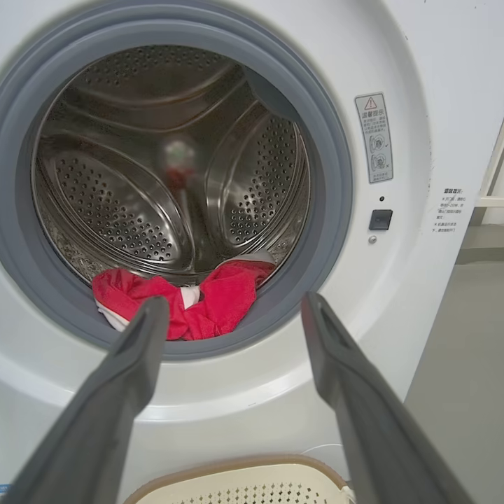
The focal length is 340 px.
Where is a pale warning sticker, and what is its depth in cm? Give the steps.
Location: (372, 103)
Opposite edges: (368, 95), (383, 180)
Size in pixels = √((383 − 368)² + (180 − 95)²) = 86 px
Real size ≈ 7.8 cm
Distance from the camera = focal length × real size / size in pixels = 340 × 7.8 / 86 = 30.8 cm
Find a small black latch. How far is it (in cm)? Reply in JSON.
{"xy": [381, 218], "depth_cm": 34.5}
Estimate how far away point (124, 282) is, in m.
0.401
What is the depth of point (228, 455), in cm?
44.6
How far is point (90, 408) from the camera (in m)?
0.066
